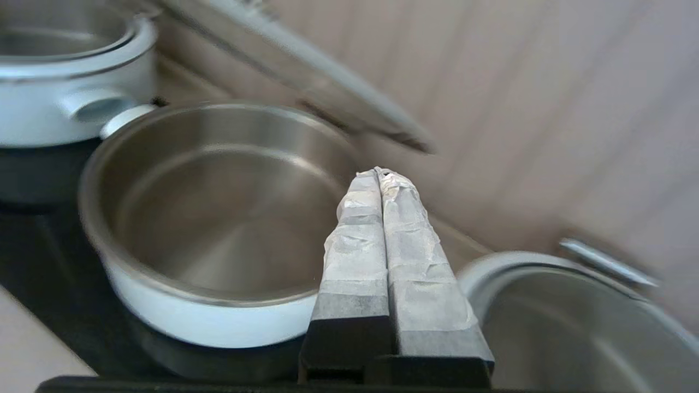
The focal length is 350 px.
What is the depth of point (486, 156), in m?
0.47
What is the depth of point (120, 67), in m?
0.50
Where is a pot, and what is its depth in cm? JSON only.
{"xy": [219, 219], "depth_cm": 46.8}
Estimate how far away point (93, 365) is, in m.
0.34
